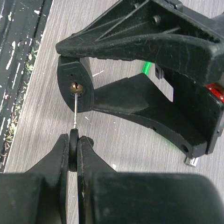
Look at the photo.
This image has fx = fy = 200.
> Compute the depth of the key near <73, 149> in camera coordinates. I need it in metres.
Close to 0.116 m.
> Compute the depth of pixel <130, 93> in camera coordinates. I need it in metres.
Close to 0.204 m.
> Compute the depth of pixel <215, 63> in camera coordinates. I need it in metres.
Close to 0.107 m.
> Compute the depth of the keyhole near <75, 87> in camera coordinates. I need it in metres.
Close to 0.174 m.
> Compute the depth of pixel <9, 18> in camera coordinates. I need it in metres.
Close to 0.313 m.
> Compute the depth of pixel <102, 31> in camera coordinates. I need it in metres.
Close to 0.164 m.
